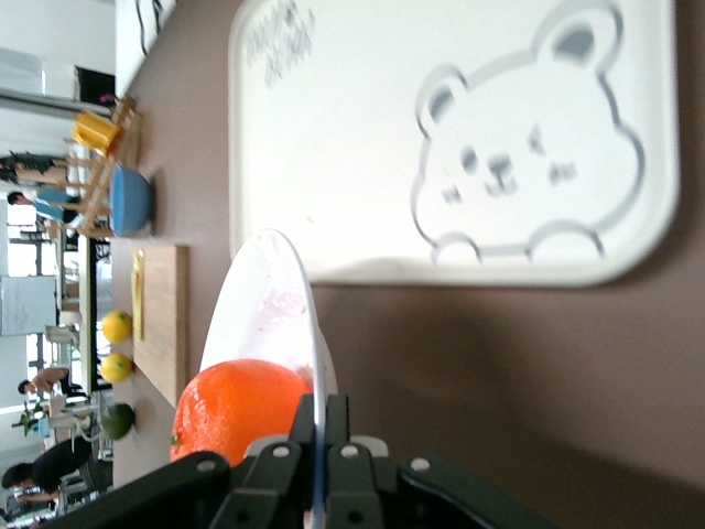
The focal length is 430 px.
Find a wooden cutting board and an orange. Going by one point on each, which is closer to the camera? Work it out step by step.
Wooden cutting board: pixel (160, 355), depth: about 69.0 cm
Orange: pixel (240, 401), depth: about 18.0 cm
Comparison: 18.0 < 69.0
Answer: orange
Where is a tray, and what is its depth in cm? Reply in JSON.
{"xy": [426, 142], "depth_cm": 23.4}
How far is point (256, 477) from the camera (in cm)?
10.6
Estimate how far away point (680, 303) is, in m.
0.143
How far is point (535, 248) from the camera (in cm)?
18.2
